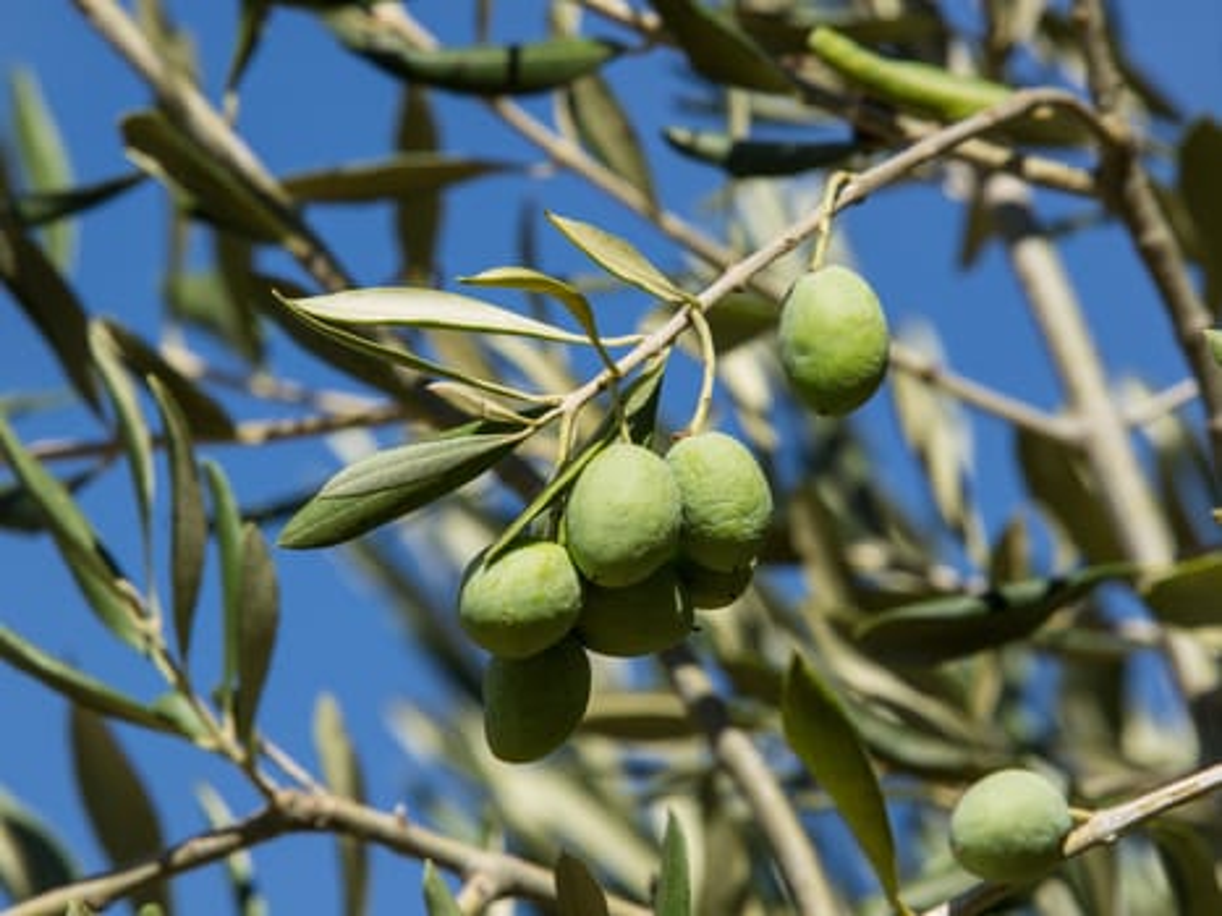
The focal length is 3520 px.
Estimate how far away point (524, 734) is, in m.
0.519
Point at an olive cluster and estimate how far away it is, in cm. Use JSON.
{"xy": [611, 579], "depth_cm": 50.8}
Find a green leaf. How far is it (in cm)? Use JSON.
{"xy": [427, 312], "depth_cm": 53.3}
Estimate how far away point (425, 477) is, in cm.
53.1
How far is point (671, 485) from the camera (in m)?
0.514
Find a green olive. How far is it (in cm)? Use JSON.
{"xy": [833, 341], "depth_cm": 52.7}
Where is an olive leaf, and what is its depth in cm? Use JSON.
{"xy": [393, 485], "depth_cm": 52.7}
